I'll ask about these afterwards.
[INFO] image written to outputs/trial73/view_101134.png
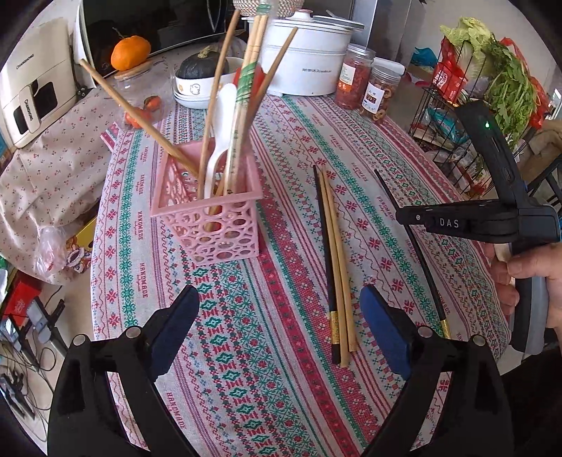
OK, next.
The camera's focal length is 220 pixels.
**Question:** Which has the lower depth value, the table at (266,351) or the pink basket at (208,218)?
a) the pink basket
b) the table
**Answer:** a

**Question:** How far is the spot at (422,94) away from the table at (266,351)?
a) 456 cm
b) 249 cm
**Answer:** b

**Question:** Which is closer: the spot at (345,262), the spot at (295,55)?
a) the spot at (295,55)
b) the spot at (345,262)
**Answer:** b

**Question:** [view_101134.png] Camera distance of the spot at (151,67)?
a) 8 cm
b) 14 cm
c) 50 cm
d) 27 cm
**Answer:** d

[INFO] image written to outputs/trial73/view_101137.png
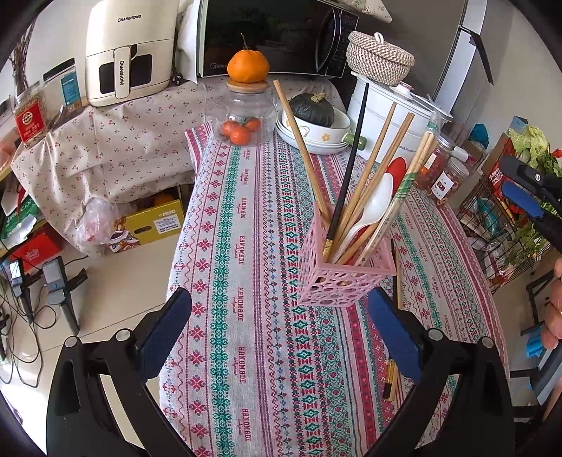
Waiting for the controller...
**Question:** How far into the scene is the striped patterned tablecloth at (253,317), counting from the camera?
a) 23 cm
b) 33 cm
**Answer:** a

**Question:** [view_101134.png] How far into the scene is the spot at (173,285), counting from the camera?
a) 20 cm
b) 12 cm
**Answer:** a

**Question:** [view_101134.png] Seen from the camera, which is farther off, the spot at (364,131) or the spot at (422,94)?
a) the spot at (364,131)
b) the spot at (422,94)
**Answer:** b

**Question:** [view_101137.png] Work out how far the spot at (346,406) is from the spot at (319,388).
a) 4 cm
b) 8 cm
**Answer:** a

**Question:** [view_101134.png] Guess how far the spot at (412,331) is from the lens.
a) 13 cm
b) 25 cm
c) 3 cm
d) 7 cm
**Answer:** d

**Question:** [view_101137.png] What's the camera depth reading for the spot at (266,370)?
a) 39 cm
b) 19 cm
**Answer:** b

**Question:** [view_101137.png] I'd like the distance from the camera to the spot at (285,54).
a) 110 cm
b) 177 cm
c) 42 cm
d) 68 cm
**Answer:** c

